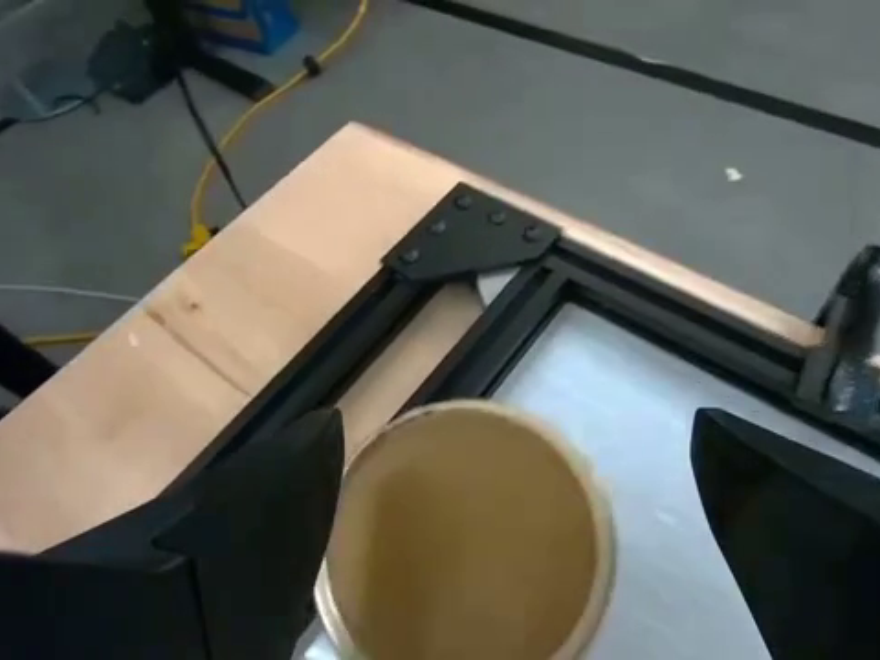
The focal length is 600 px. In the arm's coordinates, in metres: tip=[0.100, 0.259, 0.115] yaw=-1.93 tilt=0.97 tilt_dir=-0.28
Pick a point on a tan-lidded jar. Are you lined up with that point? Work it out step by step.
Tan-lidded jar: pixel (462, 534)
Spot straight below the gripper: (528, 464)
Offset right in the image ≈ -0.014 m
Offset up in the image ≈ -0.012 m
Image right, in the arm's axes = (cos(yaw), sin(yaw)) = (cos(-1.93), sin(-1.93)) = (-0.352, -0.936)
Image up, in the arm's axes = (-sin(yaw), cos(yaw)) = (0.936, -0.352)
Move = offset right × image right + offset up × image up = -0.014 × (-0.352, -0.936) + (-0.012) × (0.936, -0.352) = (-0.006, 0.017) m
Target = tip + move = (0.100, 0.259) + (-0.006, 0.017) = (0.094, 0.276) m
Distance to move = √((-0.006)² + 0.017²) = 0.018 m
Lined up (within 0.02 m)? 0.018 < 0.02, so yes
